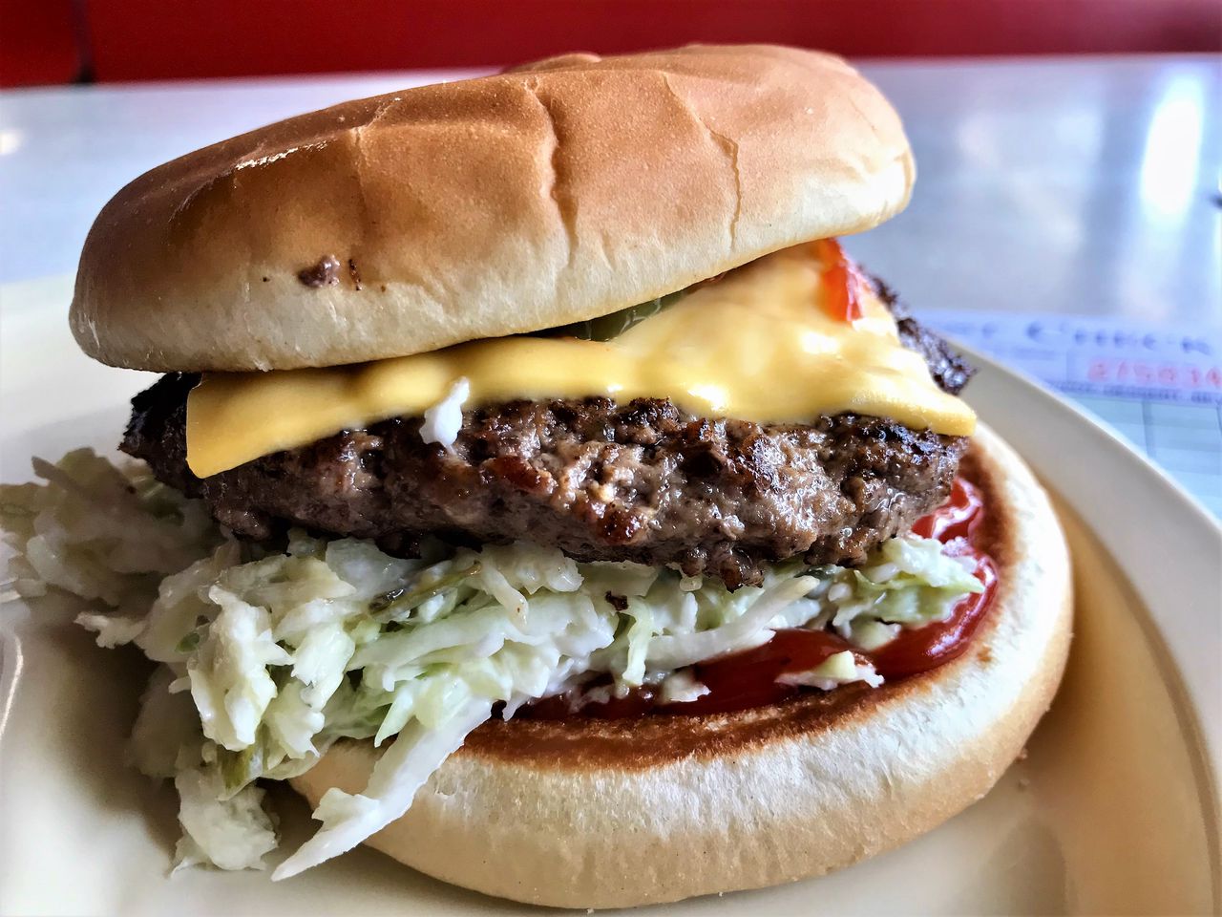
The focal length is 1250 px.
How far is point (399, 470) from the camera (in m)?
0.151
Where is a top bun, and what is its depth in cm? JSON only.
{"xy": [487, 210], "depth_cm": 14.5}
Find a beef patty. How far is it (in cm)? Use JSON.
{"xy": [593, 479], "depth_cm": 15.0}
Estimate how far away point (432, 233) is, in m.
0.144
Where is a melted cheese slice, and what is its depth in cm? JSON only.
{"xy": [658, 356], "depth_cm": 15.9}
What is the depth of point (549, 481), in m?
0.148
